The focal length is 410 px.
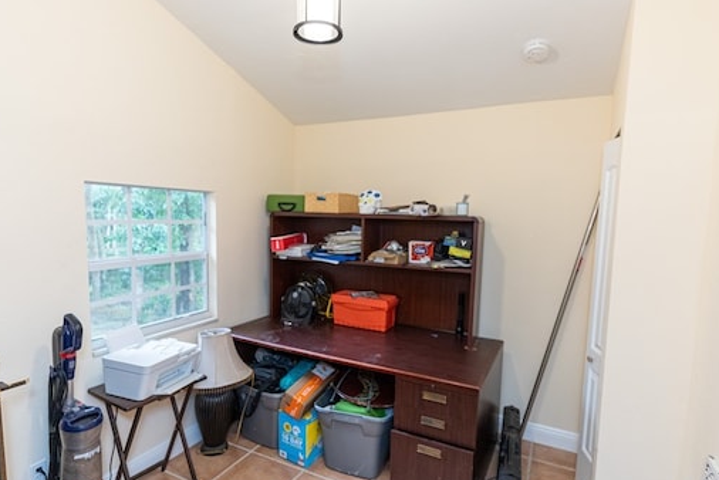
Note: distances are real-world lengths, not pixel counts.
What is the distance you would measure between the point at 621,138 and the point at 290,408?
2.16 metres

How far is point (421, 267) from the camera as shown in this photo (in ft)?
8.46

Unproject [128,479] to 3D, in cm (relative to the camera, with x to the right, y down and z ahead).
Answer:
(-111, 115, 190)

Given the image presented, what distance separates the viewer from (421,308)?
2914 mm

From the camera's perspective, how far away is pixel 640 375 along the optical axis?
5.76ft

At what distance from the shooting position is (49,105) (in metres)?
1.77

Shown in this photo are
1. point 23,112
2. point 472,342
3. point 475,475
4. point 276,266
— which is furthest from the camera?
point 276,266

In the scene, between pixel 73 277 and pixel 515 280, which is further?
pixel 515 280

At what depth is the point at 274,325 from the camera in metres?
2.87

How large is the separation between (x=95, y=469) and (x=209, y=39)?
2.30 meters

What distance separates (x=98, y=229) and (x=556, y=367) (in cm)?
282

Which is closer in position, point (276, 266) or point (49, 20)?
point (49, 20)

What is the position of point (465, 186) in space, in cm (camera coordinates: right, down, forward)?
(72, -36, 285)

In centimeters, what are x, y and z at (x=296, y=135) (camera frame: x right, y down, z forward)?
(-52, -85, 341)

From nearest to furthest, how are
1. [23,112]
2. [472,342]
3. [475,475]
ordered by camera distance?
[23,112]
[475,475]
[472,342]

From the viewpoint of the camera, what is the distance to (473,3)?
192cm

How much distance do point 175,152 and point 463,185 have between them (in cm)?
184

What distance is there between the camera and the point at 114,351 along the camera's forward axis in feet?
6.48

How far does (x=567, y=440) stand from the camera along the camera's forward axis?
2669mm

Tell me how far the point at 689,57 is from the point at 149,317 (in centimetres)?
286

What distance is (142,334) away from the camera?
2234 mm

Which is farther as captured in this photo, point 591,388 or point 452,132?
point 452,132

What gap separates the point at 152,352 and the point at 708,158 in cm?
253
